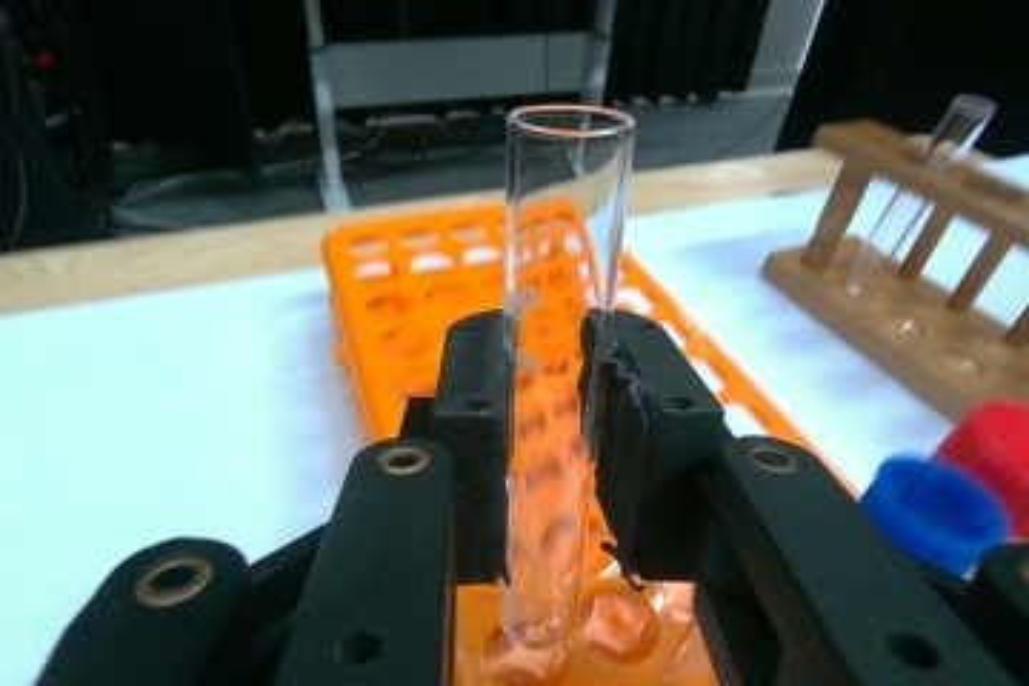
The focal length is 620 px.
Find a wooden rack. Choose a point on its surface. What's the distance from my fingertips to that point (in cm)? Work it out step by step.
Where the fingertips would meet: at (544, 385), depth ≈ 11.4 cm
Wooden rack: at (970, 361), depth ≈ 27.5 cm
Forward = object depth - fingertip depth = 27.5 - 11.4 = 16.1 cm
Right of the fingertips ≈ 20.4 cm
Down from the fingertips ≈ 0.0 cm
Total distance = √(forward² + right² + down²) = √(16.1² + 20.4² + 0.0²) = 26.0 cm
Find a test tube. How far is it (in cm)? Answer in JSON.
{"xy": [555, 447], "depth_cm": 8.2}
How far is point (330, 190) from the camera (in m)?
1.650
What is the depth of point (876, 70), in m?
1.219
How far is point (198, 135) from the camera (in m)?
1.562
